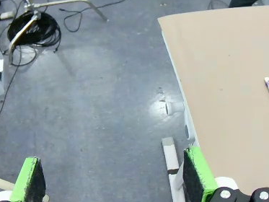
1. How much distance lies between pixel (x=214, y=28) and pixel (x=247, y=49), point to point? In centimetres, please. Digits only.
9
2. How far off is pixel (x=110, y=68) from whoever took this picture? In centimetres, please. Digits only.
164
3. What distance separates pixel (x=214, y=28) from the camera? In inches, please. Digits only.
23
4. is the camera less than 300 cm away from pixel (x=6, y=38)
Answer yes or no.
Yes
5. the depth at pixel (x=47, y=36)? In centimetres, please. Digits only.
177
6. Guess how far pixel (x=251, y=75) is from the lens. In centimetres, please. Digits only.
51
